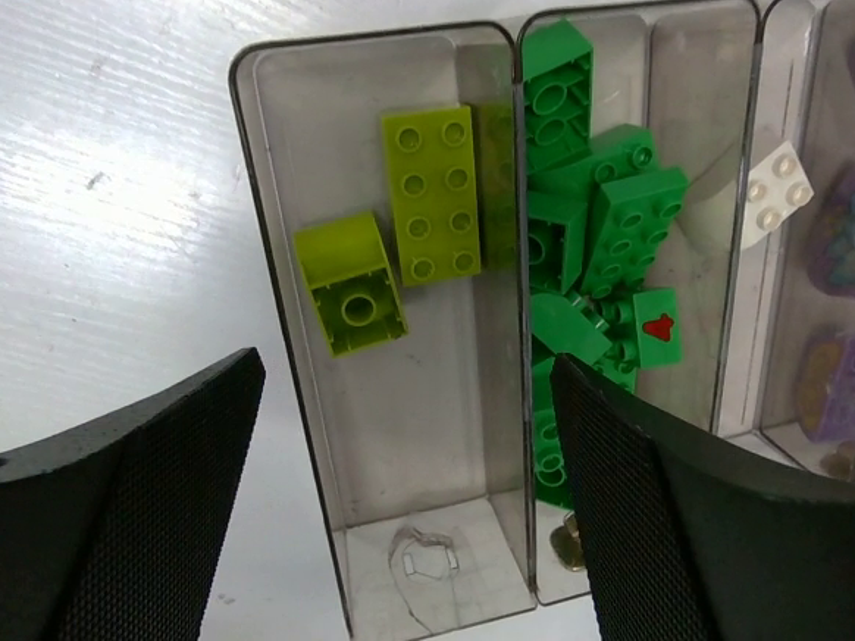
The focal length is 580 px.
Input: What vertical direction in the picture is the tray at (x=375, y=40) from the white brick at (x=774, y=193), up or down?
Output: up
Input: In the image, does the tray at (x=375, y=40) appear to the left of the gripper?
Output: yes
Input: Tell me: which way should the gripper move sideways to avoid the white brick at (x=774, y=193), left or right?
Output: left
